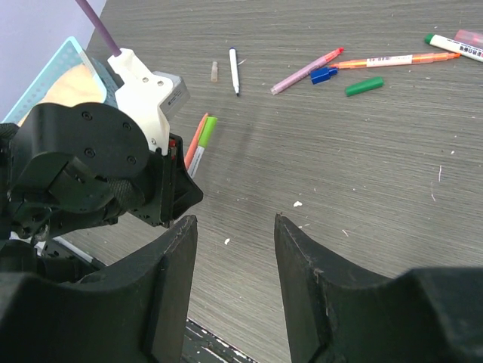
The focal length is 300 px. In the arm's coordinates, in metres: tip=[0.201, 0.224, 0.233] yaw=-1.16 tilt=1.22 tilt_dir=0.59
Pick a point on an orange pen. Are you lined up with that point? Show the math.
Orange pen: at (432, 57)
Spot straight below the gripper: (322, 253)
Error right in the picture ≈ 0.142 m
Error up in the picture ≈ 0.205 m
Picture right, in the arm's axes = (cos(yaw), sin(yaw)) = (cos(-1.16), sin(-1.16)) = (0.399, -0.917)
Picture up, in the arm's axes = (-sin(yaw), cos(yaw)) = (0.917, 0.399)
Move = error right × picture right + error up × picture up = 0.142 × (0.399, -0.917) + 0.205 × (0.917, 0.399) = (0.245, -0.048) m
Goal = tip + move = (0.201, 0.224) + (0.245, -0.048) = (0.446, 0.176) m
Length of the move = √(0.245² + (-0.048)²) = 0.250 m
Lined up (within 0.02 m)? 0.250 ≥ 0.02, so no
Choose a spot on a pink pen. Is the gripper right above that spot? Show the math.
Pink pen: at (324, 60)
Spot straight below the gripper: (322, 253)
Error right in the picture ≈ 0.028 m
Error up in the picture ≈ 0.242 m
Picture right, in the arm's axes = (cos(yaw), sin(yaw)) = (cos(-1.16), sin(-1.16)) = (0.399, -0.917)
Picture up, in the arm's axes = (-sin(yaw), cos(yaw)) = (0.917, 0.399)
Move = error right × picture right + error up × picture up = 0.028 × (0.399, -0.917) + 0.242 × (0.917, 0.399) = (0.233, 0.071) m
Goal = tip + move = (0.201, 0.224) + (0.233, 0.071) = (0.434, 0.295) m
Length of the move = √(0.233² + 0.071²) = 0.244 m
Lined up (within 0.02 m)? 0.244 ≥ 0.02, so no
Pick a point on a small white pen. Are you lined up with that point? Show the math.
Small white pen: at (234, 63)
Spot straight below the gripper: (322, 253)
Error right in the picture ≈ -0.104 m
Error up in the picture ≈ 0.284 m
Picture right, in the arm's axes = (cos(yaw), sin(yaw)) = (cos(-1.16), sin(-1.16)) = (0.399, -0.917)
Picture up, in the arm's axes = (-sin(yaw), cos(yaw)) = (0.917, 0.399)
Move = error right × picture right + error up × picture up = -0.104 × (0.399, -0.917) + 0.284 × (0.917, 0.399) = (0.219, 0.209) m
Goal = tip + move = (0.201, 0.224) + (0.219, 0.209) = (0.420, 0.433) m
Length of the move = √(0.219² + 0.209²) = 0.303 m
Lined up (within 0.02 m)? 0.303 ≥ 0.02, so no
